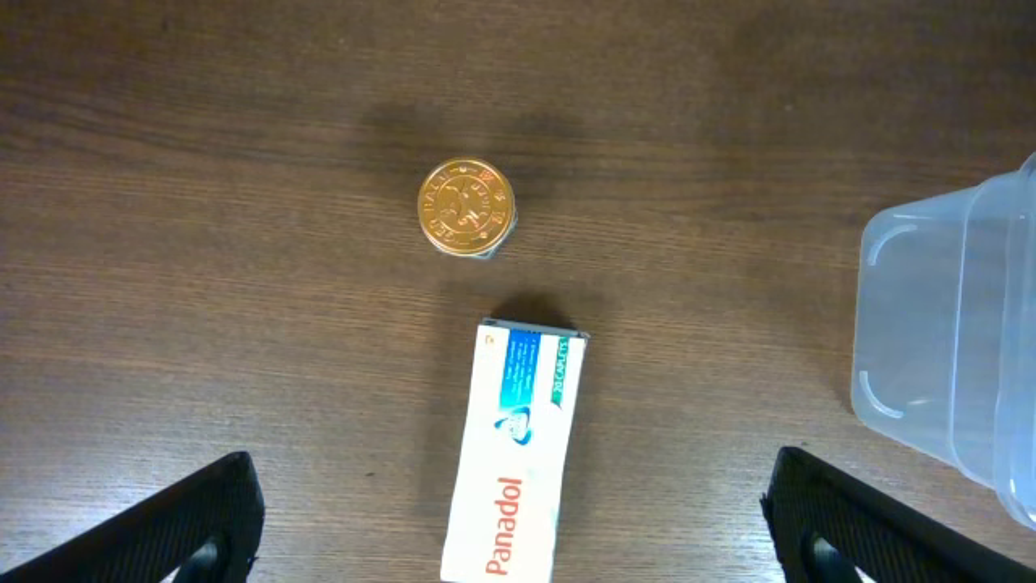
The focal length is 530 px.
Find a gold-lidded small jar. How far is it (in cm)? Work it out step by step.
Position in the image: (465, 200)
Edges: (467, 157), (467, 256)
Span in the image = 256 - 157 = 99 px
Actual span ≈ 4.0 cm
Depth = focal length * actual span / span in the image = 530 * 4.0 / 99 = 21.4 cm
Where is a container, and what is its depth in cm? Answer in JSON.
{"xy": [944, 353], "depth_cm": 19.6}
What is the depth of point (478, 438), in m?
0.230
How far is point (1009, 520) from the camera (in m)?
0.274
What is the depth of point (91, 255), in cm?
25.8
